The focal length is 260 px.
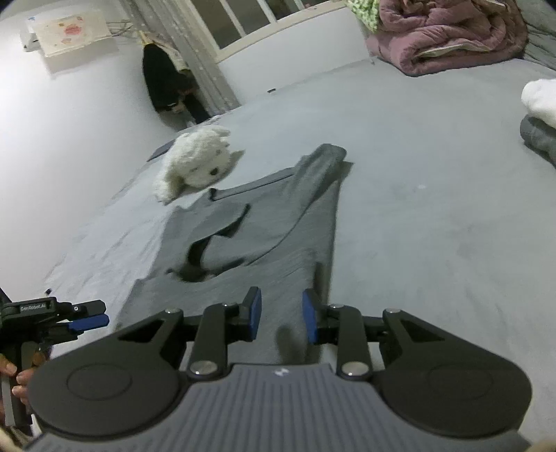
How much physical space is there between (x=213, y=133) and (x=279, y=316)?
47.1 centimetres

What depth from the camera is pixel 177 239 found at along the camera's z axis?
1.247 feet

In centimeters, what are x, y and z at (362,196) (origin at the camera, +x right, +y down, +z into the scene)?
(9.3, -3.8, 27.8)

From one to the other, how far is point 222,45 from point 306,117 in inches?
90.18

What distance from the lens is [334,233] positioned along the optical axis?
254mm

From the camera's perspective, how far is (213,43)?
2.060 m

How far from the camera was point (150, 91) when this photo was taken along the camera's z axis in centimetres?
200.5

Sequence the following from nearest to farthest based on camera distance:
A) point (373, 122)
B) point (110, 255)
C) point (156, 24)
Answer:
point (373, 122)
point (110, 255)
point (156, 24)

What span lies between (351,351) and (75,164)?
2159 mm

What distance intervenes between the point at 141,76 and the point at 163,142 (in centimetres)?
77.0

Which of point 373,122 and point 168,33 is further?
point 168,33

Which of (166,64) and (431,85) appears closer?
(431,85)

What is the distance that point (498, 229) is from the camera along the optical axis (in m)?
0.159

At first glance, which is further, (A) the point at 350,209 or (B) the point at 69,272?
(B) the point at 69,272

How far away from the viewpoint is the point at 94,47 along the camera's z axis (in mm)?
1453

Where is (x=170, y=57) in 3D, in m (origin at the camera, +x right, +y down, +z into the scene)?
(-1.053, -1.657, 1.901)

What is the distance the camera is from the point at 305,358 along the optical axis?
14.6 centimetres

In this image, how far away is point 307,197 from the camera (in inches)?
11.38

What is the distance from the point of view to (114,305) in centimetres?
34.7

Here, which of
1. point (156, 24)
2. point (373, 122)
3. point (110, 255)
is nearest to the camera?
point (373, 122)

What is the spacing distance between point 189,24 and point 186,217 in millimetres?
2528

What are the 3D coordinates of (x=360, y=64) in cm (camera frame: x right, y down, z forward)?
(38.1, -78.9, 100.1)

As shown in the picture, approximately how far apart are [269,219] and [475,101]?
1.397ft
